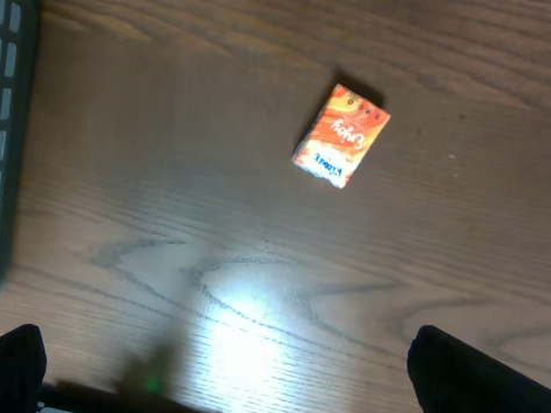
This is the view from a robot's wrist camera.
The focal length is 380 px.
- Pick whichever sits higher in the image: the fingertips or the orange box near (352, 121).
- the orange box near (352, 121)
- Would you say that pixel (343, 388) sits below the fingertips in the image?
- yes
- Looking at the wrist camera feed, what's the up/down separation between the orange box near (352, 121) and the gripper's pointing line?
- up 0.001 m
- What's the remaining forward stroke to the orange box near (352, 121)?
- 0.245 m
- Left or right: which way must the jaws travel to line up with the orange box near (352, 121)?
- right
